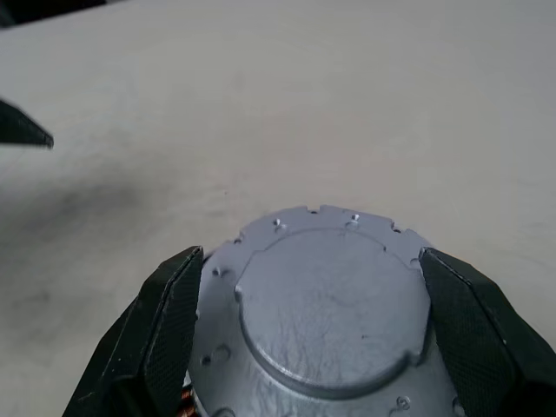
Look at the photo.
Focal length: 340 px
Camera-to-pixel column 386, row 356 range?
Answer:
about 8.0 centimeters
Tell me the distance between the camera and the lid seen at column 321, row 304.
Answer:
about 9.0 centimeters
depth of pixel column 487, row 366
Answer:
about 6.7 centimeters
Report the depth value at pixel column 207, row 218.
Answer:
about 17.7 centimeters
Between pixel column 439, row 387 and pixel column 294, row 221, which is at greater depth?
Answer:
pixel column 294, row 221
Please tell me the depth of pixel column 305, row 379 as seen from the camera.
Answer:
about 7.8 centimeters
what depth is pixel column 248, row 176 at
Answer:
about 19.8 centimeters
